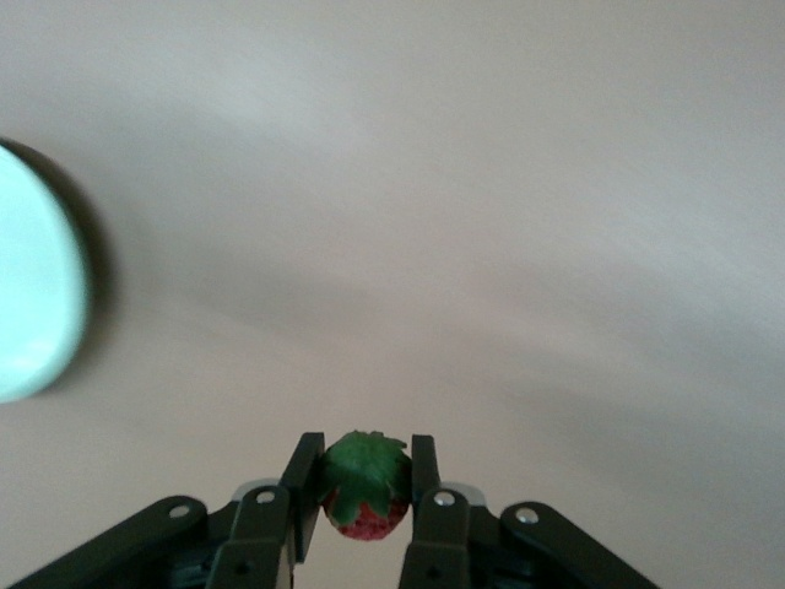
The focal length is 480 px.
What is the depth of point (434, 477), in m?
0.131
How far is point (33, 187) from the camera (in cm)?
31.2
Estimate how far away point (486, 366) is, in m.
0.320
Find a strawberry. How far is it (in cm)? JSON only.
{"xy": [363, 482], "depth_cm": 13.1}
